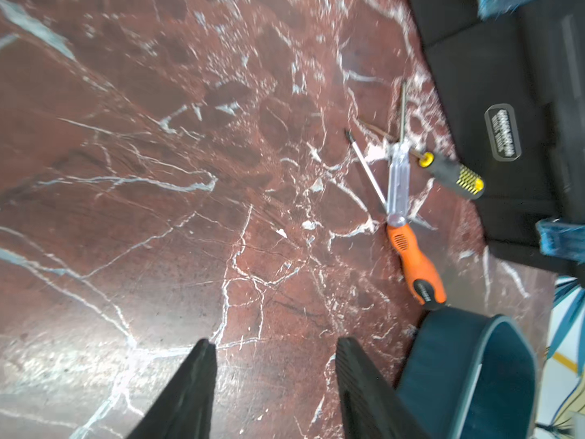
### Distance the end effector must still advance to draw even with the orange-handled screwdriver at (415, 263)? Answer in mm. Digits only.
145

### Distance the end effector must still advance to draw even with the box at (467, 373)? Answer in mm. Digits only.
86

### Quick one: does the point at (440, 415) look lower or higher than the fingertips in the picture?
lower

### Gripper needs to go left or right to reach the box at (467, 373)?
right

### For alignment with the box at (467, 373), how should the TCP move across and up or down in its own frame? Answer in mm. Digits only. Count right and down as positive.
(171, 154)

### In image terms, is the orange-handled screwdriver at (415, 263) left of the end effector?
no

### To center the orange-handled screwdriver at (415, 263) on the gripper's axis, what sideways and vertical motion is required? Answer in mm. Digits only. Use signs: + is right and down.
(136, 87)

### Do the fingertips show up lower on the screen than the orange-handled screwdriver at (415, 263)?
yes

